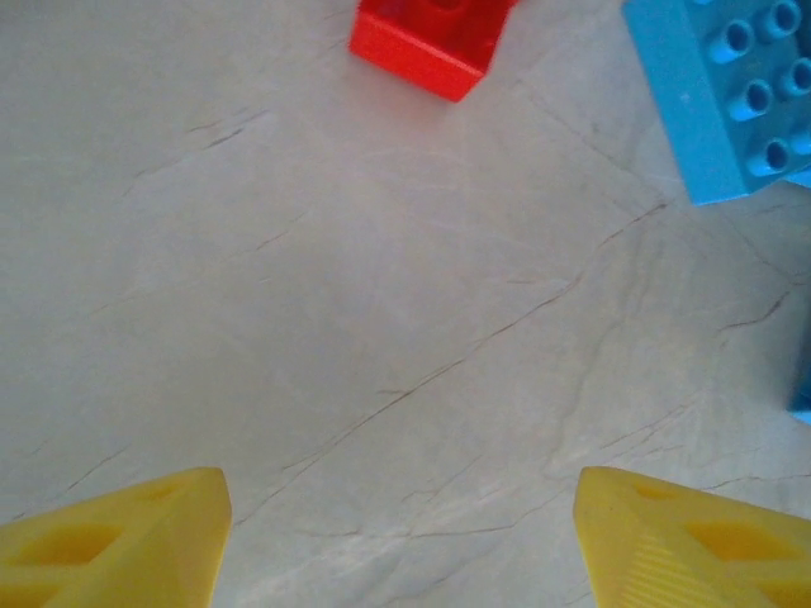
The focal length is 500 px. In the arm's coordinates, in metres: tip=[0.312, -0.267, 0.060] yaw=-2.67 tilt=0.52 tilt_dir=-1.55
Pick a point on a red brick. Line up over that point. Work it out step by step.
Red brick: at (431, 38)
Spot straight below the gripper: (363, 438)
Gap right in the picture ≈ 0.011 m
Gap up in the picture ≈ 0.094 m
Picture right, in the arm's axes = (cos(yaw), sin(yaw)) = (cos(-2.67), sin(-2.67)) = (-0.891, -0.454)
Picture up, in the arm's axes = (-sin(yaw), cos(yaw)) = (0.454, -0.891)
Move = gap right × picture right + gap up × picture up = 0.011 × (-0.891, -0.454) + 0.094 × (0.454, -0.891) = (0.033, -0.089) m
New position = tip + move = (0.312, -0.267) + (0.033, -0.089) = (0.345, -0.356) m
Distance to move = √(0.033² + (-0.089)²) = 0.095 m
Lined up before the move (within 0.02 m)? 0.095 ≥ 0.02, so no
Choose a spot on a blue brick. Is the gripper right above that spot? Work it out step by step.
Blue brick: at (735, 89)
Spot straight below the gripper: (363, 438)
Gap right in the picture ≈ 0.096 m
Gap up in the picture ≈ 0.092 m
Picture right, in the arm's axes = (cos(yaw), sin(yaw)) = (cos(-2.67), sin(-2.67)) = (-0.891, -0.454)
Picture up, in the arm's axes = (-sin(yaw), cos(yaw)) = (0.454, -0.891)
Move = gap right × picture right + gap up × picture up = 0.096 × (-0.891, -0.454) + 0.092 × (0.454, -0.891) = (-0.044, -0.126) m
New position = tip + move = (0.312, -0.267) + (-0.044, -0.126) = (0.268, -0.393) m
Distance to move = √((-0.044)² + (-0.126)²) = 0.133 m
Lined up (within 0.02 m)? 0.133 ≥ 0.02, so no
